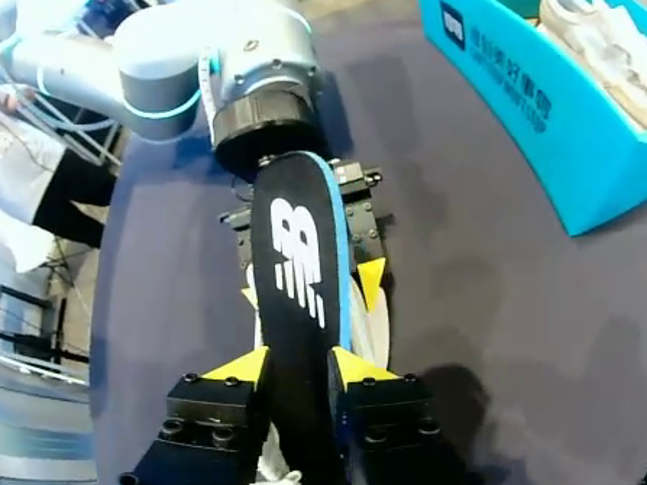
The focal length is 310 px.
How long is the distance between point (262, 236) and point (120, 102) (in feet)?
0.956

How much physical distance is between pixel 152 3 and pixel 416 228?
5.132 meters

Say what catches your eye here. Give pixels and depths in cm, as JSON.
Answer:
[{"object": "insole", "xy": [295, 258], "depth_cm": 13.6}]

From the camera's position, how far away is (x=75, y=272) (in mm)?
1779

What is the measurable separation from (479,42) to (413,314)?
11.22 inches

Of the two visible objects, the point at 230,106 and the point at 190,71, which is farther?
the point at 190,71

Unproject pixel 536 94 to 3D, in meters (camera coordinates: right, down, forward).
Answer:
(0.185, -0.124, 0.191)

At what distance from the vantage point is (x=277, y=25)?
0.726 feet

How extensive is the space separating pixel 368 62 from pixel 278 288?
0.393 meters

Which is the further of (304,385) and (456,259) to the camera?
(456,259)

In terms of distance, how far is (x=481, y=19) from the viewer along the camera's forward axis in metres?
0.210

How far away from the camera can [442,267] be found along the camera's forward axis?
0.824 ft

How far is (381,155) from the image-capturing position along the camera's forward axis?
0.319 metres

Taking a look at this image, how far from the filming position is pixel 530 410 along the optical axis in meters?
0.175

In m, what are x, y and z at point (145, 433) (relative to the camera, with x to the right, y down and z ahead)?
(-0.214, 0.239, 0.274)

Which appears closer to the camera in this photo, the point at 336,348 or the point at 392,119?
the point at 336,348

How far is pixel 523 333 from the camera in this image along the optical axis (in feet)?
0.666

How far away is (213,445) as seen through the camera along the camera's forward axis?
0.064 m
